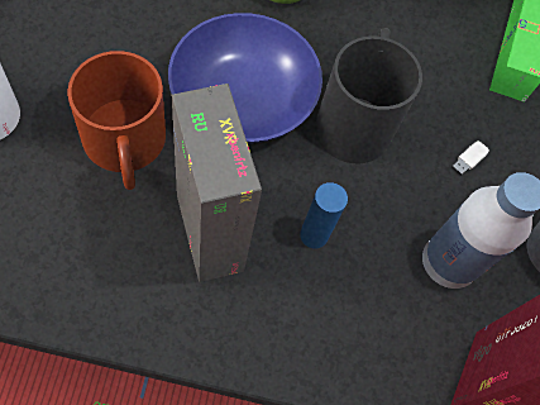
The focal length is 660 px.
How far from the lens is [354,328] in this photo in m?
0.580

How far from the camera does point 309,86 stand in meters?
0.649

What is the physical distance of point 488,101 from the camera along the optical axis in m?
0.693

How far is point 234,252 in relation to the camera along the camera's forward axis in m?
0.534

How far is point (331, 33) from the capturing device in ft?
2.329

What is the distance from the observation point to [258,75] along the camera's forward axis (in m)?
0.673

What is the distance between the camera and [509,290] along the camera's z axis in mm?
610

